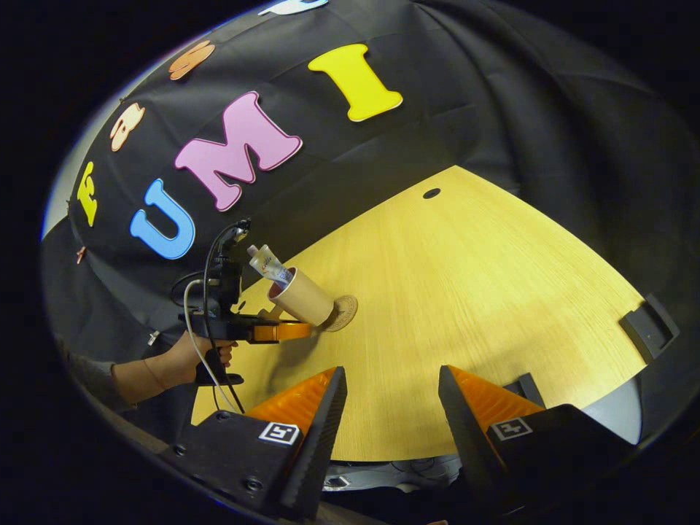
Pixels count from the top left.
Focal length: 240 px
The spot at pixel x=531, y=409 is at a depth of 6 cm.
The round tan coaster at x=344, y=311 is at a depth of 42 cm.
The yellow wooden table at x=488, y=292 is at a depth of 26 cm.
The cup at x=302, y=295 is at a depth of 36 cm.
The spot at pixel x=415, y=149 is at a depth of 60 cm.
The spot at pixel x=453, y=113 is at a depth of 49 cm.
